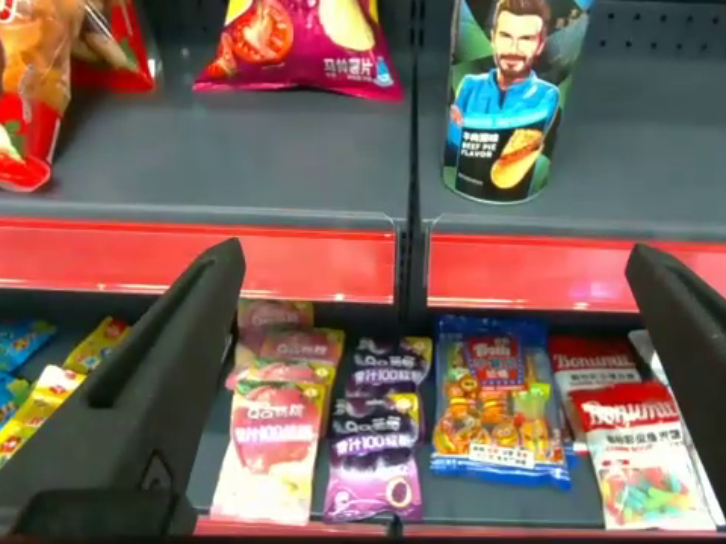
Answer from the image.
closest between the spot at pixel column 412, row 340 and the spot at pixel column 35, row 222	The spot at pixel column 35, row 222.
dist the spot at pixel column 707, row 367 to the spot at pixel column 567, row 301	0.180 m.
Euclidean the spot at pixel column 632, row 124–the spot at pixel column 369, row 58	0.204 m.
